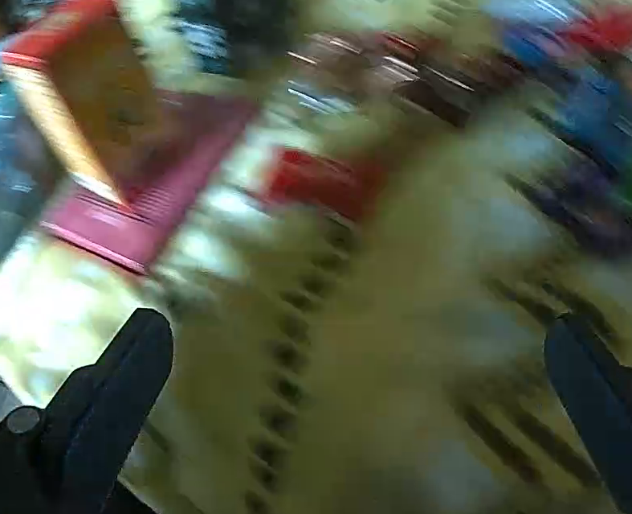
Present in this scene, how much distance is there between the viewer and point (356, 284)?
0.904ft

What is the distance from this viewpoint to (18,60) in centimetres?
26.7

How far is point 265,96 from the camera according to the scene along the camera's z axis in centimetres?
42.2

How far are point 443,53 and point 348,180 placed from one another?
0.504 feet

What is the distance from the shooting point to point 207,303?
29.9 cm

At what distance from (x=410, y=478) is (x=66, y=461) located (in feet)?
0.519

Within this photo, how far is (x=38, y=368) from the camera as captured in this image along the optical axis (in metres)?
0.314

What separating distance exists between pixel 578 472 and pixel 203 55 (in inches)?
18.54

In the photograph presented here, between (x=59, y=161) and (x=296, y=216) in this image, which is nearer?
(x=296, y=216)

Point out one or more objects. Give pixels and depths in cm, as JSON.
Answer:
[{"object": "upright orange-and-red cardboard box", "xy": [90, 94], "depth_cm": 29.1}]

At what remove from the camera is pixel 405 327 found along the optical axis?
246mm

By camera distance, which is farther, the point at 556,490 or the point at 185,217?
the point at 185,217

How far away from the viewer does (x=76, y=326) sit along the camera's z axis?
32.3 cm

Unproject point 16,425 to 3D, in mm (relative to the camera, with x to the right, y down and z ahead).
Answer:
(-58, 35, 80)

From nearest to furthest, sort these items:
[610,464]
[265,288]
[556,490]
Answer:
1. [610,464]
2. [556,490]
3. [265,288]

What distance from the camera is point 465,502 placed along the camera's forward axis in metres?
0.182

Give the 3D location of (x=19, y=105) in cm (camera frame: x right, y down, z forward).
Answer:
(-25.2, -11.5, 34.6)

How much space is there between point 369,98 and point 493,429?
26.6cm
